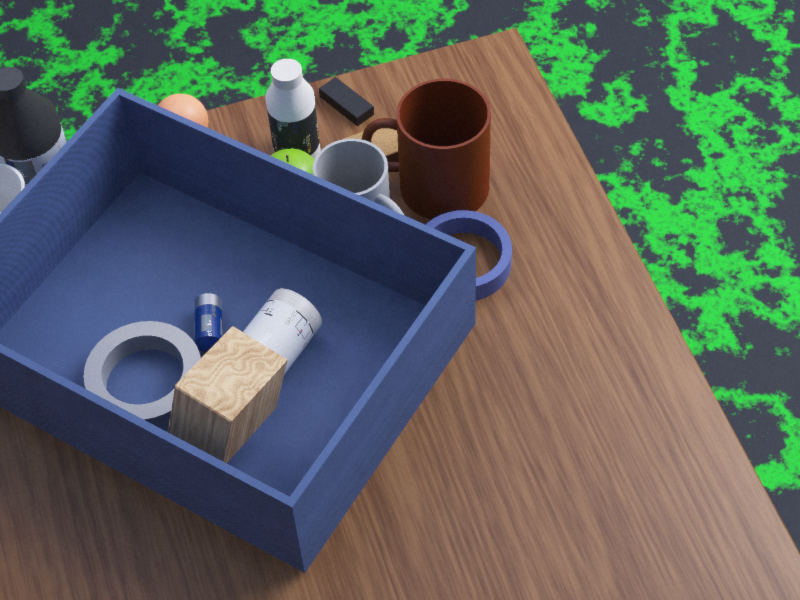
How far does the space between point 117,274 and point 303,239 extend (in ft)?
0.612

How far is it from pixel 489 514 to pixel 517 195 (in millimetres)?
363

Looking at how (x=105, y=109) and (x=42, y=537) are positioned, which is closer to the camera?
(x=42, y=537)

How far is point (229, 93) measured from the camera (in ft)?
8.465

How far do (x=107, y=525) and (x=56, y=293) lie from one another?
0.264m

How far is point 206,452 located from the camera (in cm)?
134.0

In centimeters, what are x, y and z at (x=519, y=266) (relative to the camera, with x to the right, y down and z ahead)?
(11.7, -3.3, 152.9)

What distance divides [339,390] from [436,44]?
129.2 centimetres

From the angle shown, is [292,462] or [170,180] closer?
[292,462]

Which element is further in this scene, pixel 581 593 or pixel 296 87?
pixel 296 87

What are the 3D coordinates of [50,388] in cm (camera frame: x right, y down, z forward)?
(-30.1, 7.6, 134.5)

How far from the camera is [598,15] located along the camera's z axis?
2656 millimetres

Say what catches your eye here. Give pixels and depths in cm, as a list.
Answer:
- block (227, 395): 131.1 cm

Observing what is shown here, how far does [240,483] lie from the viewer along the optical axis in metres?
1.270

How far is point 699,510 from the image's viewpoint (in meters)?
1.368

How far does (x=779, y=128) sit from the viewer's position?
8.183 ft

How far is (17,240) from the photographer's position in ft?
4.810

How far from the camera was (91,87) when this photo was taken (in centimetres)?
259.9
